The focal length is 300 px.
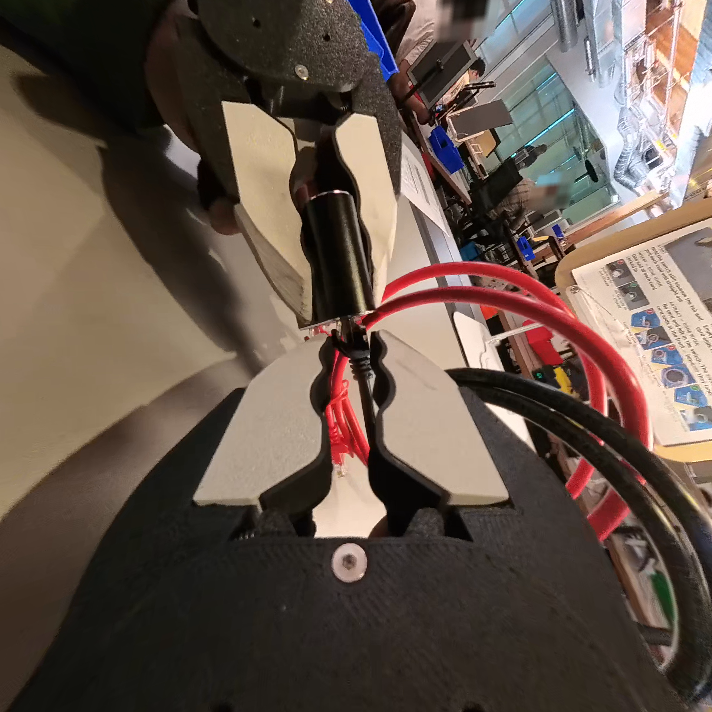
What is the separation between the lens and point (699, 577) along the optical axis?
2.73 inches

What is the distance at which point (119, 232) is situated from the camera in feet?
0.533

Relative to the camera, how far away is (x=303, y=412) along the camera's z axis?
0.279 feet

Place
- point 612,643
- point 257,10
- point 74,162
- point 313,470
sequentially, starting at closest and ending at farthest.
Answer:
point 612,643, point 313,470, point 257,10, point 74,162

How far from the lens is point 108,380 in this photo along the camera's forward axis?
135mm

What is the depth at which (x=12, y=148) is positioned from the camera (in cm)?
14.2

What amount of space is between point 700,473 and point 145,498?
5.022 m

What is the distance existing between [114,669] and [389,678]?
36mm

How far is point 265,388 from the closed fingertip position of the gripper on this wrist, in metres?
0.060

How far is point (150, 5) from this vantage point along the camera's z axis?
148 mm

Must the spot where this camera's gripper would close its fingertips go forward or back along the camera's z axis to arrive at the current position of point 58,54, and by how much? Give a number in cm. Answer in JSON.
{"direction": "forward", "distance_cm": 2.6}

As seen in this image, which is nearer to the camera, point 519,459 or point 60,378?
point 519,459

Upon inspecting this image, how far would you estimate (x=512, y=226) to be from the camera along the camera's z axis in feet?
11.902

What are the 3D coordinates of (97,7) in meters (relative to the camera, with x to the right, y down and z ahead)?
(-0.127, -0.172, 0.147)

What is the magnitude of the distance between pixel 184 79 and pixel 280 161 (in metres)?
0.043

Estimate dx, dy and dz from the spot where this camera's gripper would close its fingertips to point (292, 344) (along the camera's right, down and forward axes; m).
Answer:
(-0.046, 0.000, 0.077)

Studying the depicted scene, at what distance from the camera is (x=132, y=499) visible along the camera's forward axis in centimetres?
6.3

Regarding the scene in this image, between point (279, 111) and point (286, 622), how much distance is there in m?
0.183

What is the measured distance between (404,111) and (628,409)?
255.6 cm

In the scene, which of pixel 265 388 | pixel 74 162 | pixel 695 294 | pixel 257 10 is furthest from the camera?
pixel 695 294

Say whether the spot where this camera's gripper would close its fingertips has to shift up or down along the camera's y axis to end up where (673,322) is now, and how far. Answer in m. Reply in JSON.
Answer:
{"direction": "up", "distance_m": 0.039}

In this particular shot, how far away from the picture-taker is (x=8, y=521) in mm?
101

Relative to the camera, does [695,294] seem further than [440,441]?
Yes

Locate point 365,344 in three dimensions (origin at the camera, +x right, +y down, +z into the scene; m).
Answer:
(0.004, -0.005, 0.133)

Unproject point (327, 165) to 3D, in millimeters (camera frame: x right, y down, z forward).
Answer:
(-14, -91, 143)

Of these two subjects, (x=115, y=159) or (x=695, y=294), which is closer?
(x=115, y=159)

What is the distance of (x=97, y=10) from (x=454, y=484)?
0.263m
